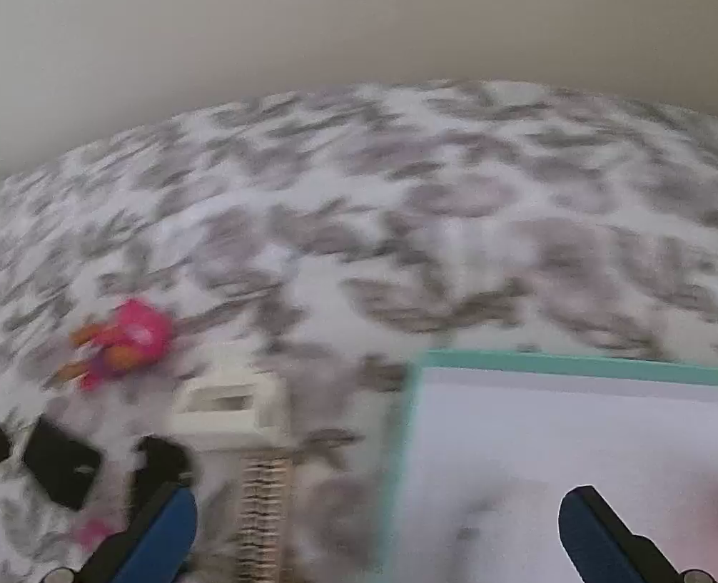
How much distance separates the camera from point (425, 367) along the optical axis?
0.608 ft

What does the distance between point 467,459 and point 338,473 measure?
0.059m

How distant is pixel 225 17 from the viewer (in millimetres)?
367

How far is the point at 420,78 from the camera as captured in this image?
0.391m

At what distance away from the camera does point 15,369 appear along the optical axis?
28.1cm

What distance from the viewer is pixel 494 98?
1.081 feet

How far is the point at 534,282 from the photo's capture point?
0.223 m

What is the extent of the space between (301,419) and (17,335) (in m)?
0.295

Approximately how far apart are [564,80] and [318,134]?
0.239 metres

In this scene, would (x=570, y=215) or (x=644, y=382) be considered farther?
(x=570, y=215)

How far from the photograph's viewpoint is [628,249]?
221 millimetres

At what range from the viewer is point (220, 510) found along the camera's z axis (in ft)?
0.621

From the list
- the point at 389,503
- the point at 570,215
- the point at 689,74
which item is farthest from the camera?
the point at 689,74

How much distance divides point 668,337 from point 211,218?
305mm

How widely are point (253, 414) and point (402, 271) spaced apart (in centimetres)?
11.3

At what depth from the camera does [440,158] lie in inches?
11.62

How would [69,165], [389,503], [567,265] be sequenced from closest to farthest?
1. [389,503]
2. [567,265]
3. [69,165]

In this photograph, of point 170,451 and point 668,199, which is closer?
point 170,451

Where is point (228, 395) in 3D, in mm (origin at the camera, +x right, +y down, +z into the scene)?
(-63, 48, 200)

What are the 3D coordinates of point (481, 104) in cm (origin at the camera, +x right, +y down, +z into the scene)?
(9.7, -15.5, 32.7)

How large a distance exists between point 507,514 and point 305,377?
0.119 meters

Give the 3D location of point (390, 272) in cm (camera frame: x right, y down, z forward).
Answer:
(1.8, -1.1, 24.6)
